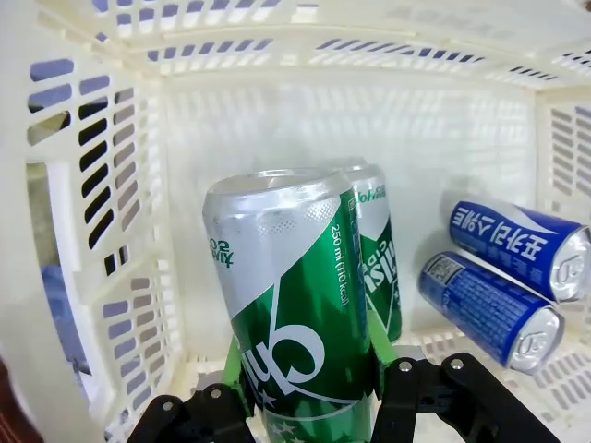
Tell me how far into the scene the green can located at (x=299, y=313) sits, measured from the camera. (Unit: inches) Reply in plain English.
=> The green can located at (x=299, y=313) appears at a camera distance of 3.9 inches.
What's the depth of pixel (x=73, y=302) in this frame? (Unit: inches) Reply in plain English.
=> In this image, the depth of pixel (x=73, y=302) is roughly 4.6 inches.
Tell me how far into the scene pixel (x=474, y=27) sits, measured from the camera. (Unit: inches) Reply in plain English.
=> In camera coordinates, pixel (x=474, y=27) has a depth of 5.2 inches.
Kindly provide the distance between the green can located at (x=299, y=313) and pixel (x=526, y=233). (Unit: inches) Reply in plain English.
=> Measured in 3D, the distance from the green can located at (x=299, y=313) to pixel (x=526, y=233) is 6.8 inches.
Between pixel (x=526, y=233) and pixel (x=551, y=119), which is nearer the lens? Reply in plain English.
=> When pixel (x=551, y=119) and pixel (x=526, y=233) are compared by distance to the camera, the closer is pixel (x=526, y=233).
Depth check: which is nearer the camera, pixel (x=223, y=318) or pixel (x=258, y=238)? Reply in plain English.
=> In the depth comparison of pixel (x=223, y=318) and pixel (x=258, y=238), the closer one is pixel (x=258, y=238).
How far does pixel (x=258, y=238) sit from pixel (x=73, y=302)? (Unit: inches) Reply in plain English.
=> From pixel (x=73, y=302) to pixel (x=258, y=238) it is 3.6 inches.
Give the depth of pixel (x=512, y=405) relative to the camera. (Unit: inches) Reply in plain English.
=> Seen from the camera, pixel (x=512, y=405) lies at a depth of 3.0 inches.
